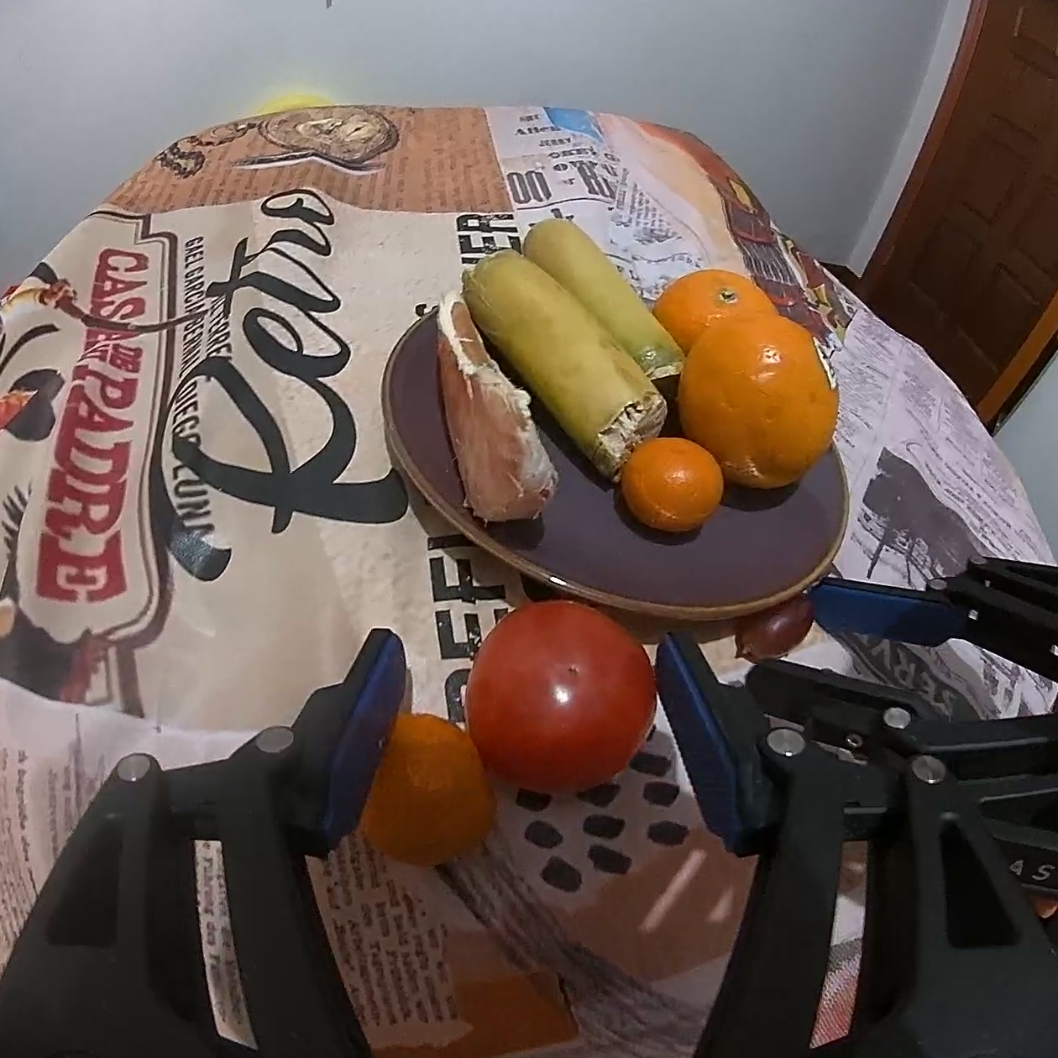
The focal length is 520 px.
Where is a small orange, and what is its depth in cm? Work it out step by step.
Location: (669, 476)
Endpoints: (630, 456), (712, 511)
Span in pixels = √((712 − 630)² + (511 − 456)²) = 99 px
Physical span ≈ 3.3 cm
Distance = focal length × physical span / span in pixels = 520 × 3.3 / 99 = 17.3 cm
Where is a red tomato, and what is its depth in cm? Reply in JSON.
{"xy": [563, 692], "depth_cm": 10.3}
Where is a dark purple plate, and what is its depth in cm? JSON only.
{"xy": [767, 544], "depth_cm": 17.6}
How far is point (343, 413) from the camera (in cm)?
19.3
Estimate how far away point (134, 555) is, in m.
0.140
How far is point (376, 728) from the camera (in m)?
0.092
